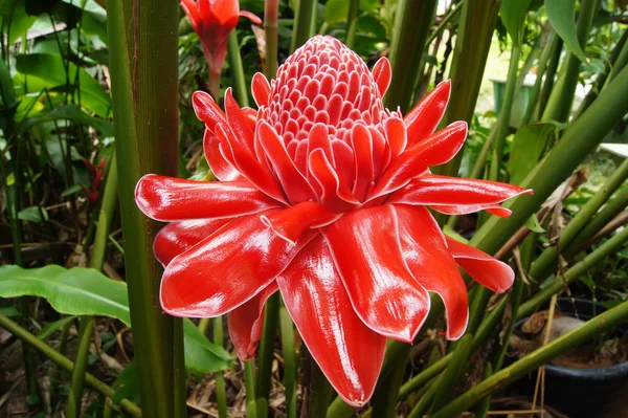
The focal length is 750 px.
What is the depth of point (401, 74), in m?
0.427
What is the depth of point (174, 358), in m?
0.372
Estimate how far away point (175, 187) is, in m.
0.334
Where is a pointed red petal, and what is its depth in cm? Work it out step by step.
Pixel: (332, 324)
Endpoints: (298, 255), (367, 399)
Size in the image = √((367 − 298)² + (399 − 255)²) = 160 px
Physical size ≈ 6.6 cm
Distance from the camera = focal length × physical size ÷ size in the image = 750 × 6.6 ÷ 160 = 30.9 cm
